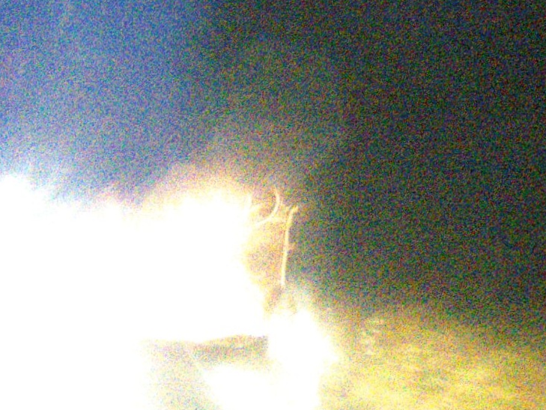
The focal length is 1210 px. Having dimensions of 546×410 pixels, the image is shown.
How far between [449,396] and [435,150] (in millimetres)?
7182

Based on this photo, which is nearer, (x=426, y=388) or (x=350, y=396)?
(x=426, y=388)

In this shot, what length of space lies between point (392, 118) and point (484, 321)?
742 cm

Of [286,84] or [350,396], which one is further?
[286,84]

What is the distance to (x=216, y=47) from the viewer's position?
110 feet

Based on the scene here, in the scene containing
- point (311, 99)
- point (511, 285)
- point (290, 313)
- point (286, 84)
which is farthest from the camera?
point (286, 84)

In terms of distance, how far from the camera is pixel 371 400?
1339 centimetres

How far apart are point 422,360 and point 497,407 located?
10.6 ft

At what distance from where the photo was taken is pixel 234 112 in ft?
139

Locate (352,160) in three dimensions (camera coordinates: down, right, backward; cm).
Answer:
(-81, 151, -2372)

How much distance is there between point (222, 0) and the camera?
27303 millimetres

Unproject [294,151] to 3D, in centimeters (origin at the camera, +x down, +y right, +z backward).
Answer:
(-114, 47, -2732)

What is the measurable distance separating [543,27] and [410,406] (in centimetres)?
444

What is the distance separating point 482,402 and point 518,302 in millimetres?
3463

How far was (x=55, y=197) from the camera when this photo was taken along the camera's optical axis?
70449 millimetres

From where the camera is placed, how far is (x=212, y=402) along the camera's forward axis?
14.1 metres

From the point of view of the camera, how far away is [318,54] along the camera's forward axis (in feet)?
77.9

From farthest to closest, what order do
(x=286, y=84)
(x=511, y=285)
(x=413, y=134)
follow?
(x=286, y=84) → (x=413, y=134) → (x=511, y=285)

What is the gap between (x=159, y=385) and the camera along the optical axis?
16.7 meters

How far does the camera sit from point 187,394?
51.9ft

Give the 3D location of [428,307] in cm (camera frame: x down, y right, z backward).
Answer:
(124, 193, -1553)

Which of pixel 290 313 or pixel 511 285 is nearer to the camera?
pixel 290 313

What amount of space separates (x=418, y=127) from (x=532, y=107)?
22.6ft
